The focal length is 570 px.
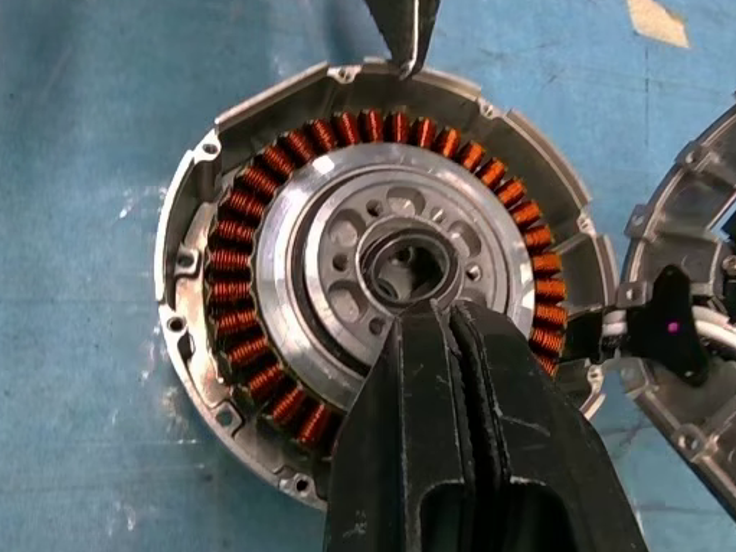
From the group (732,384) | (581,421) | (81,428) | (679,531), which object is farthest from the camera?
(679,531)

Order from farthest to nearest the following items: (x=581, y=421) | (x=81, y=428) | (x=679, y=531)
(x=679, y=531) → (x=81, y=428) → (x=581, y=421)

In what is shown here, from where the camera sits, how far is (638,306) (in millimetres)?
109

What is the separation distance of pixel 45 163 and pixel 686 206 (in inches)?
5.42

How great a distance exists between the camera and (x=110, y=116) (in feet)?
0.445

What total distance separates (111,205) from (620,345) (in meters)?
0.114

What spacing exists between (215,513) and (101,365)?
3.9 cm

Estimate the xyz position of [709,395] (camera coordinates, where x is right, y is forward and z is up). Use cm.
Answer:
(5.9, 9.7, -2.1)

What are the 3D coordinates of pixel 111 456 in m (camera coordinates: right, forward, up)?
(-0.052, 0.116, -0.036)

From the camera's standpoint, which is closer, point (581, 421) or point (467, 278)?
point (581, 421)

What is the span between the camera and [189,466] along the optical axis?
4.71 inches

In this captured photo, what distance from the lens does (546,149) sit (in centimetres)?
12.2

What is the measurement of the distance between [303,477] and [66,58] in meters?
0.115

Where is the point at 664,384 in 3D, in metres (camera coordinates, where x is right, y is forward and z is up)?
(0.054, 0.103, -0.020)

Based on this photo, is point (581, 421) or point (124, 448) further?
point (124, 448)

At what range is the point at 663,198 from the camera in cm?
11.2

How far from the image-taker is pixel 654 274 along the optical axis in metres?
0.109

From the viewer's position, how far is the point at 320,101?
0.119m

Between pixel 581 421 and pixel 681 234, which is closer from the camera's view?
pixel 581 421

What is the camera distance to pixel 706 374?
0.097 meters

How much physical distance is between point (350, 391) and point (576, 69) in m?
0.135

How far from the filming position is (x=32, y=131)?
130 mm

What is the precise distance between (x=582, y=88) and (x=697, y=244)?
0.288 ft
